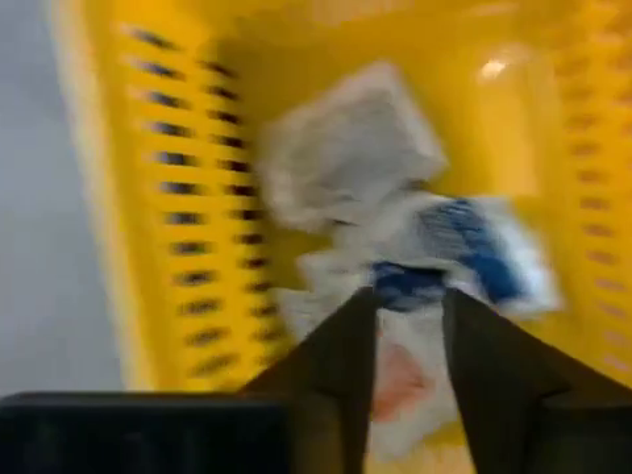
Does the end effector need a leftward or rightward shift to align with the yellow basket located at 576,92? Right
In the camera's picture, would you move the gripper up or down to point at the yellow basket located at 576,92? Up
Report the distance the yellow basket located at 576,92 lies ahead of the fingertips along the gripper's heading. Report lengths in m. Around 0.013 m
